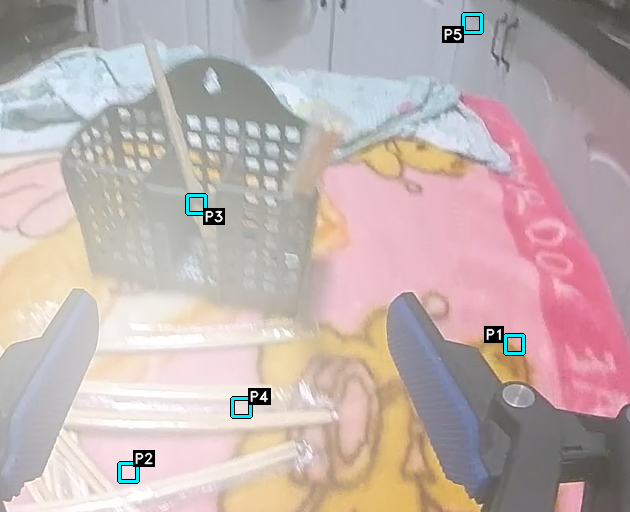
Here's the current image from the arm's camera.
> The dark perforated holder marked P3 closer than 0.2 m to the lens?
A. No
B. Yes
A. No
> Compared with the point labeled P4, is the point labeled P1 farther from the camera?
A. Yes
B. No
A. Yes
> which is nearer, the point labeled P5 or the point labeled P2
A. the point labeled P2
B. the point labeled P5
A. the point labeled P2
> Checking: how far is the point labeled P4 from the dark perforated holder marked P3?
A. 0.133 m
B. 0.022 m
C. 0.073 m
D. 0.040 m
A. 0.133 m
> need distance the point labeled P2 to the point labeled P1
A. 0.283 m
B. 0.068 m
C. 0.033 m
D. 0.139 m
A. 0.283 m
